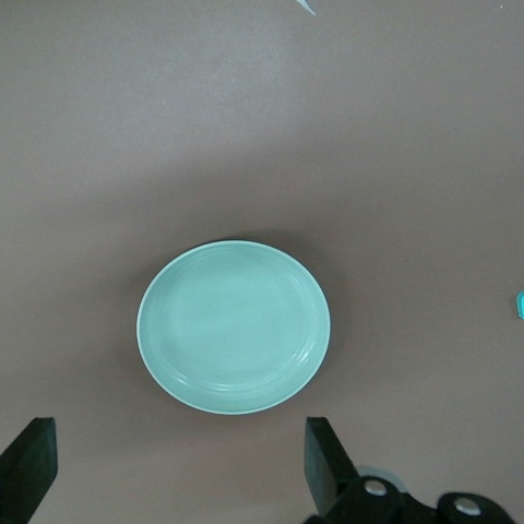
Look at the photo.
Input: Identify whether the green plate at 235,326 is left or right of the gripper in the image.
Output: Should be right.
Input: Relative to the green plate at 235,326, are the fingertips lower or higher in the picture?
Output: The fingertips are lower in the picture.
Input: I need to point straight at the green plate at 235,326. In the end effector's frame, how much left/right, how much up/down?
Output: Go 38 millimetres to the right and 27 millimetres down.
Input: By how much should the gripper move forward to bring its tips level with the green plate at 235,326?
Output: About 287 millimetres, forward only.
